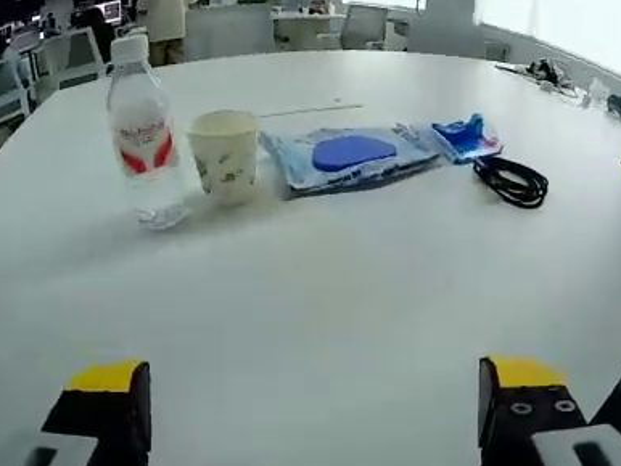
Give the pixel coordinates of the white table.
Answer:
(272, 317)

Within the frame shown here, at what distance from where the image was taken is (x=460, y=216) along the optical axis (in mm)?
334

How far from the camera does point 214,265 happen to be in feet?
0.88

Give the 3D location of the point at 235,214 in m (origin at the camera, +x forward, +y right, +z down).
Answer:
(0.324, -0.073, -0.018)

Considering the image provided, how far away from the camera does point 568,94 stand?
1040 mm

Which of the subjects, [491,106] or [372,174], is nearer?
[372,174]

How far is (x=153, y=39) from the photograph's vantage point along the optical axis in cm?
219.0

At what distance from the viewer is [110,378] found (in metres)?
0.09

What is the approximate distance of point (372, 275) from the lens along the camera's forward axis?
10.53 inches

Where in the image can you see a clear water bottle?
(142, 130)

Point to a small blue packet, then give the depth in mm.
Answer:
(467, 137), 470 mm

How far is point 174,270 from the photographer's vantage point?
0.26 m

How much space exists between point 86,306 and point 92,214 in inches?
5.25

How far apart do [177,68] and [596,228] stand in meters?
1.06

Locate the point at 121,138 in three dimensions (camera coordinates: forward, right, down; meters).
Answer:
(0.236, -0.153, -0.074)

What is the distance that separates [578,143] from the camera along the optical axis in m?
0.56

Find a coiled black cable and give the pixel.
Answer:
(512,180)

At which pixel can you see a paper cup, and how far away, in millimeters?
[222,156], 293 millimeters

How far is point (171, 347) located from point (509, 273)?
28.2 centimetres

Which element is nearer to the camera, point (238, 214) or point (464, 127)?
point (238, 214)

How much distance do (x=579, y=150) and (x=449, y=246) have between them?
53.1cm
